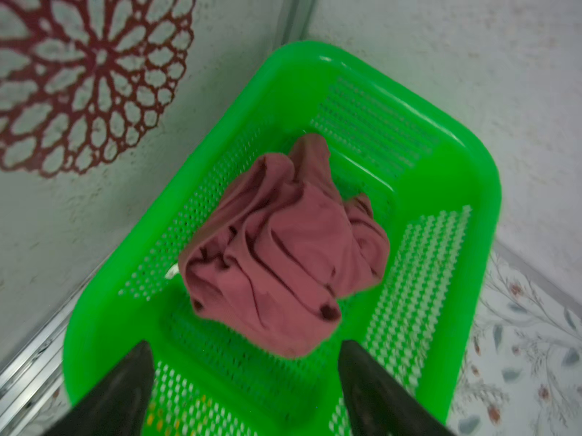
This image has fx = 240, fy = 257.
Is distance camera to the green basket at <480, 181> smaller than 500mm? yes
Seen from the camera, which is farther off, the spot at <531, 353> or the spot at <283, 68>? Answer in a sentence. Given the spot at <531, 353> and the spot at <283, 68>, the farther one from the lens is the spot at <531, 353>.
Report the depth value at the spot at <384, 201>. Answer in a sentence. Along the camera's viewing axis, the spot at <384, 201> is 348mm out.
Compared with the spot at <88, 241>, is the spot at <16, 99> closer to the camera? yes
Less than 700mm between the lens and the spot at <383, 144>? yes
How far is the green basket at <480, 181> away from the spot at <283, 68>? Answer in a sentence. Going straight from the green basket at <480, 181> to the spot at <283, 68> covers 224mm.
